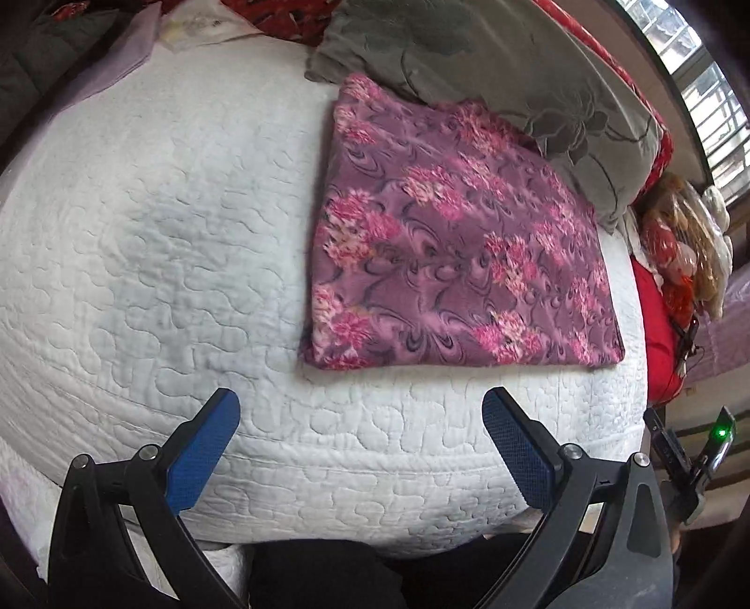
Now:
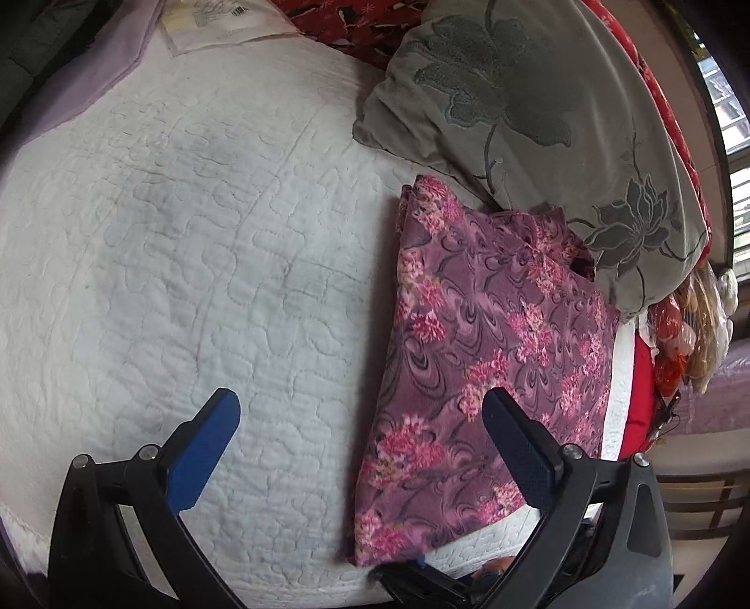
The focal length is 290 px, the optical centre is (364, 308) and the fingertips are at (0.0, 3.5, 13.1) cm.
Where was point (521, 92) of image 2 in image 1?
[420, 24]
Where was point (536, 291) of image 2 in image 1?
[474, 150]
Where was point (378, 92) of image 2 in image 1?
[319, 49]
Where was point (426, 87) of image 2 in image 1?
[349, 35]
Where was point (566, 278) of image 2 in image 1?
[505, 146]
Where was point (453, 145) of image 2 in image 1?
[376, 67]
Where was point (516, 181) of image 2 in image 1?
[437, 86]
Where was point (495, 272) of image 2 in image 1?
[424, 130]
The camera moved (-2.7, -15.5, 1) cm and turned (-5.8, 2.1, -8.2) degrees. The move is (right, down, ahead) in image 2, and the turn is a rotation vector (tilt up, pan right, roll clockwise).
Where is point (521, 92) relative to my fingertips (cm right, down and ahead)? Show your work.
Match in image 1: (420, 24)
Lens distortion: too large to triangulate
Estimated depth: about 16.2 cm
Right of the camera: about 13.0 cm
Down from the camera: about -17.9 cm
Offset = (right, down, depth) - fingertips = (13.0, -17.9, 16.2) - (0.0, 3.5, 13.1) = (13.0, -21.4, 3.1) cm
Would the fingertips close on that exact spot? no
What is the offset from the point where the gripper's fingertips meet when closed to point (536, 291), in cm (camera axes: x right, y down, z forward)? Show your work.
Match in image 1: (474, 150)
Lens distortion: too large to triangulate
Estimated depth: about 22.6 cm
Right of the camera: about 15.3 cm
Down from the camera: about -1.5 cm
Offset = (right, down, depth) - fingertips = (15.3, -1.5, 22.6) - (0.0, 3.5, 13.1) = (15.3, -5.0, 9.5) cm
Would the fingertips close on that exact spot? no
